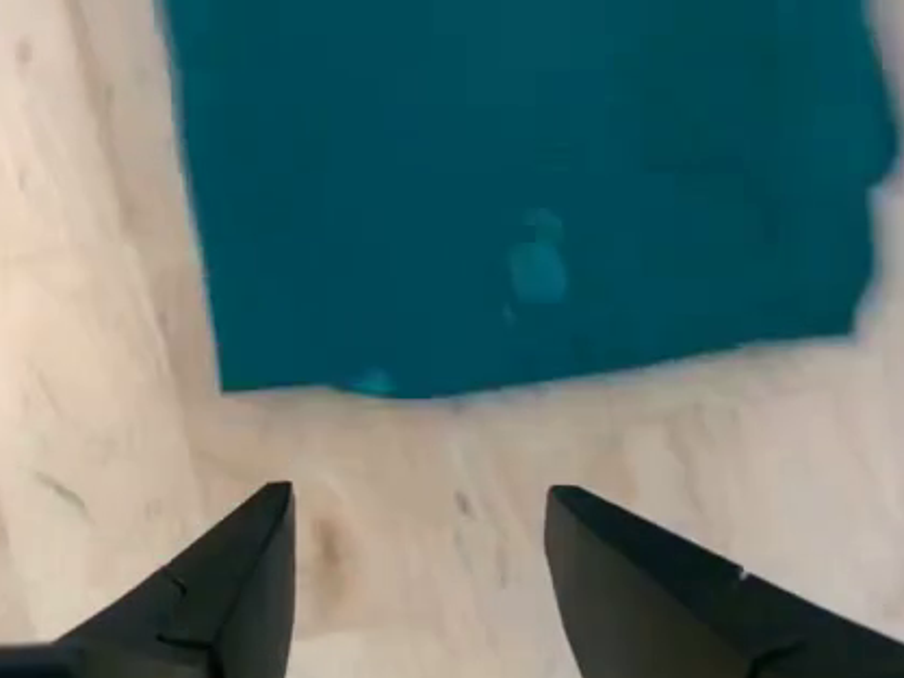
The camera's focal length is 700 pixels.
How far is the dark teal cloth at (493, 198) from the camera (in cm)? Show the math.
Actual span ≈ 14.4 cm
Edge pixels: (191, 198), (866, 198)
Apparent span = 866 − 191 = 675 px
Distance = focal length × actual span / apparent span = 700 × 14.4 / 675 = 14.9 cm
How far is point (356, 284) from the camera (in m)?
0.153
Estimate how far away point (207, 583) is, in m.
0.072
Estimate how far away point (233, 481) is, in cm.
16.2
